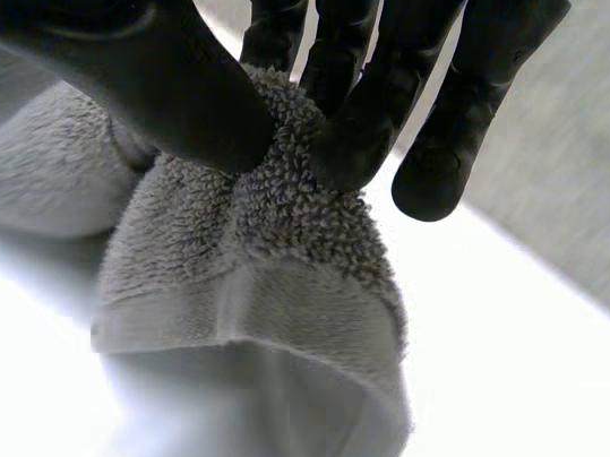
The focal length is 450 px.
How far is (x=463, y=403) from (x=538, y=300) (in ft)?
0.71

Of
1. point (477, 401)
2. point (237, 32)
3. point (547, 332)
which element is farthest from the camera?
point (237, 32)

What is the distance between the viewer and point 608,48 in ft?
1.64

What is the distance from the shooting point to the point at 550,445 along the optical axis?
37.2 centimetres

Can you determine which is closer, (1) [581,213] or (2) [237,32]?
(1) [581,213]

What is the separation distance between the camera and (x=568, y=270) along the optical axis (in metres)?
0.59

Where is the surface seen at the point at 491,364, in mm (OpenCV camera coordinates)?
(170, 124, 413)

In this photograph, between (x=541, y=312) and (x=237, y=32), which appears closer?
(x=541, y=312)

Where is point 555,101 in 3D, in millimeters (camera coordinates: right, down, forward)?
(301, -154, 544)

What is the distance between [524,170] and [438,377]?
33.1 centimetres

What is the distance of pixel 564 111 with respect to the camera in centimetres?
54.2

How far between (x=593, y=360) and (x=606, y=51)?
339 millimetres

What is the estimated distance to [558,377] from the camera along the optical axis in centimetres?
43.7

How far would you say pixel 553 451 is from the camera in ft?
1.21

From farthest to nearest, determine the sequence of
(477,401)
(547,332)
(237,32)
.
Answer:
(237,32) → (547,332) → (477,401)

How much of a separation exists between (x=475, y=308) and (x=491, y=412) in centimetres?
11.4

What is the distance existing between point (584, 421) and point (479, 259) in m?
0.19

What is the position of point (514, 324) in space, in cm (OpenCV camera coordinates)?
(21.7, 9.9, 47.1)

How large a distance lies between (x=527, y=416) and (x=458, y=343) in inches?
3.09

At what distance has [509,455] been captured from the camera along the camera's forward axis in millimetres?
352

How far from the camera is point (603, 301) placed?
0.58 m

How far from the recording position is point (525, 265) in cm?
57.7

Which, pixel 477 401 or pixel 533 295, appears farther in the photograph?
pixel 533 295
